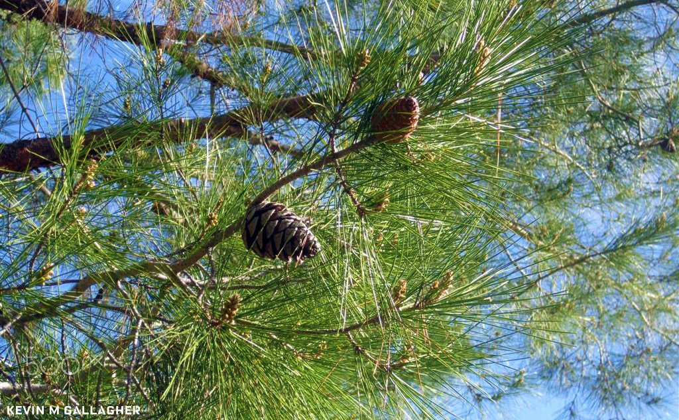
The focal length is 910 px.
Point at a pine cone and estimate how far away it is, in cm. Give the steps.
Pixel: (278, 233)
Edge pixels: (245, 217), (317, 252)
Size in pixels = √((317 - 245)² + (252 - 217)²) = 80 px
Physical size ≈ 7.5 cm
Distance from the camera = focal length · physical size / size in pixels = 910 · 7.5 / 80 = 85.3 cm
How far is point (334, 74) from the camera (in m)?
0.843
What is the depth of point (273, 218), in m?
0.847
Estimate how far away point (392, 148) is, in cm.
82.0
